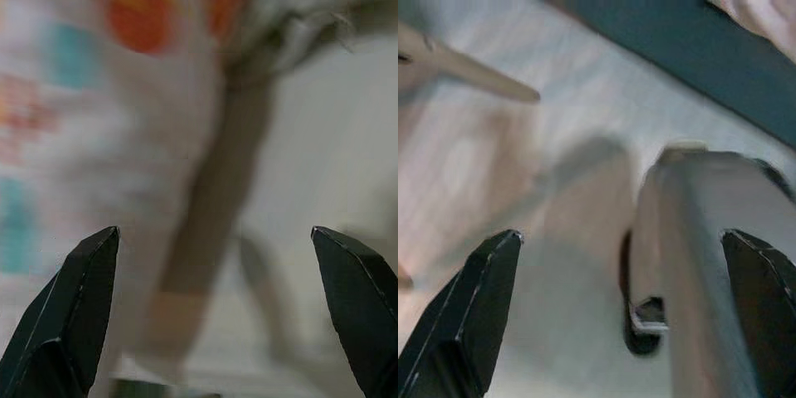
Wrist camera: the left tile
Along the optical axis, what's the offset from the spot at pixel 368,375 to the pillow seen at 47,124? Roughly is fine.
5cm more distance.
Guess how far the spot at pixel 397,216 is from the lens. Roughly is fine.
15cm from the camera.
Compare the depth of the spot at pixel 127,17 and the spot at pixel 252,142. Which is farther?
The spot at pixel 252,142 is the more distant one.
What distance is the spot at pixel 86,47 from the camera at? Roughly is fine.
About 13cm from the camera.
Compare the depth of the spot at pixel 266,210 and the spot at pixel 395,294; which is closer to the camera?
I'd say the spot at pixel 395,294.
